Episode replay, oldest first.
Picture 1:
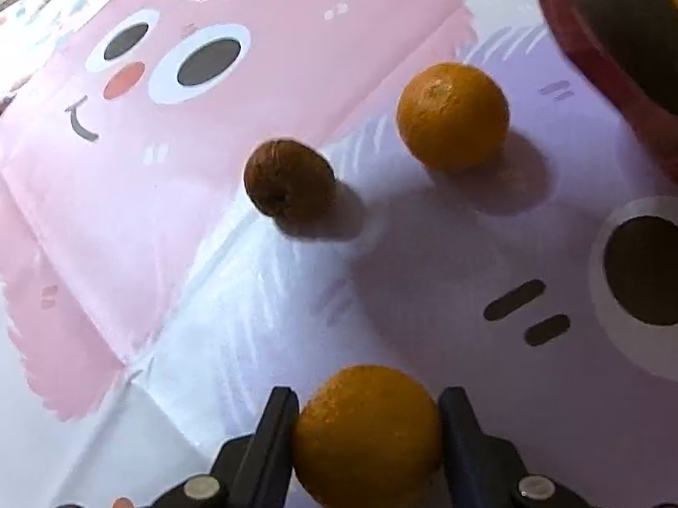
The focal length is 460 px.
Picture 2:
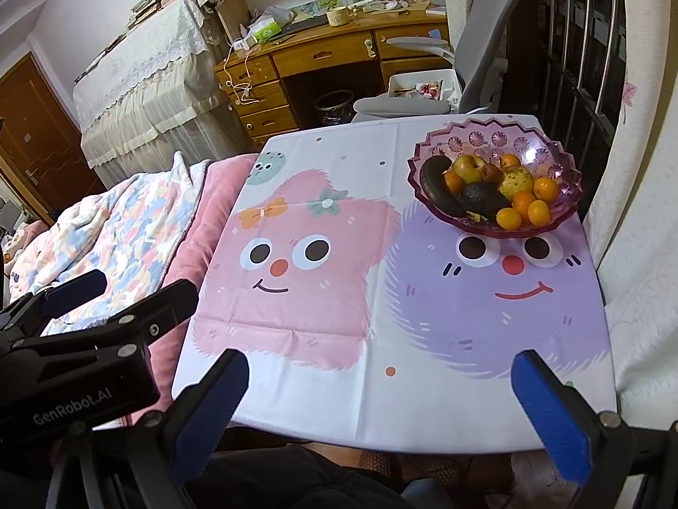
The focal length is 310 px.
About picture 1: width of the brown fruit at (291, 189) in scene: 35 mm.
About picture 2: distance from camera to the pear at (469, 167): 453 mm.
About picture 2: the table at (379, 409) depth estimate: 353 mm.
